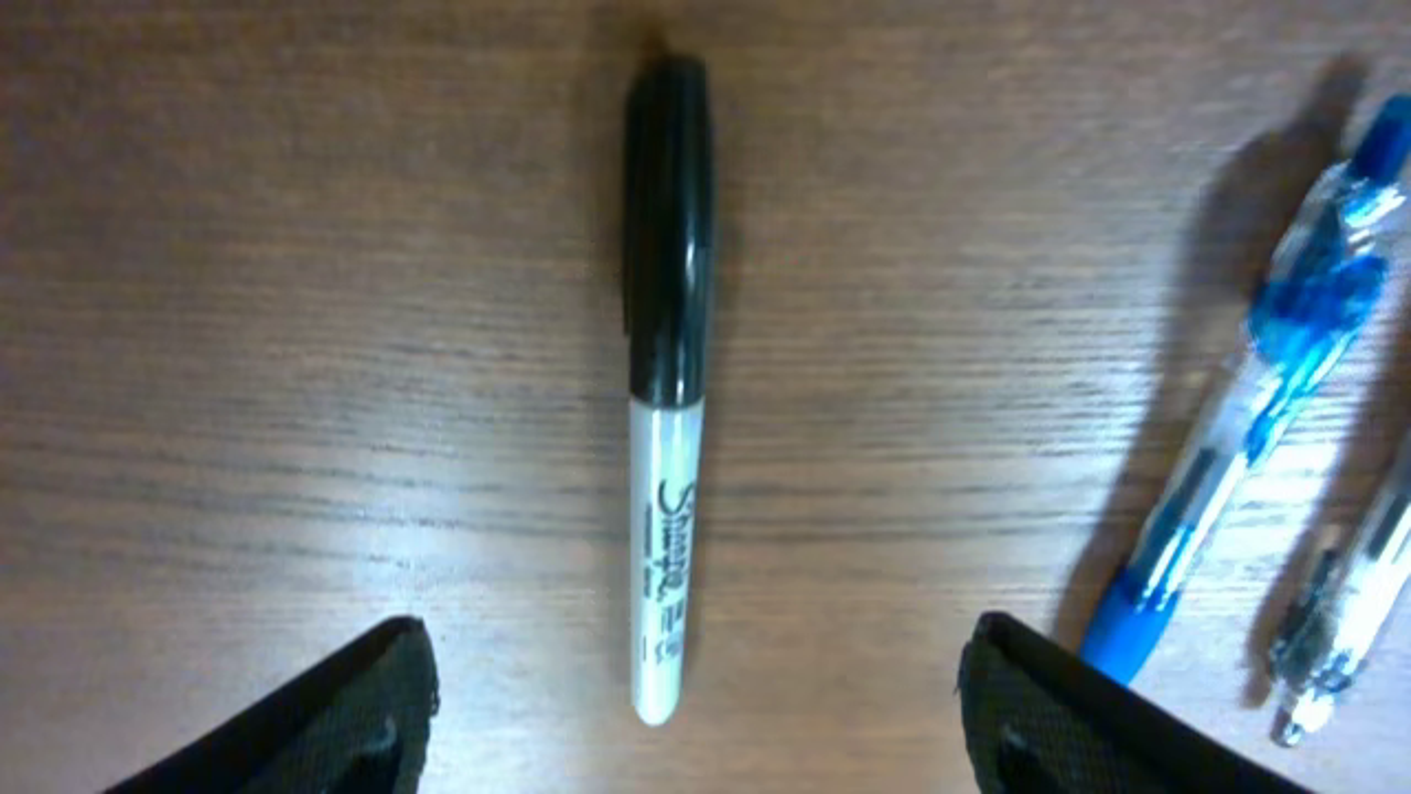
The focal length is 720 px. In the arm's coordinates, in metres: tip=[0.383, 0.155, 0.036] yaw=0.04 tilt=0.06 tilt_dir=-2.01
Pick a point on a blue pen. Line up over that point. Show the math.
Blue pen: pixel (1319, 294)
Spot straight below the gripper: (709, 461)
Gap right in the picture ≈ 0.090 m
Gap up in the picture ≈ 0.039 m
Picture right, in the arm's axes = (cos(yaw), sin(yaw)) = (cos(0.04), sin(0.04)) = (0.999, 0.040)
Picture up, in the arm's axes = (-sin(yaw), cos(yaw)) = (-0.040, 0.999)
Move = gap right * picture right + gap up * picture up = 0.090 * (0.999, 0.040) + 0.039 * (-0.040, 0.999) = (0.088, 0.043) m
Goal = tip + move = (0.383, 0.155) + (0.088, 0.043) = (0.471, 0.198) m
Length of the move = sqrt(0.088^2 + 0.043^2) = 0.098 m
Lined up already (within 0.02 m)? 0.098 >= 0.02, so no
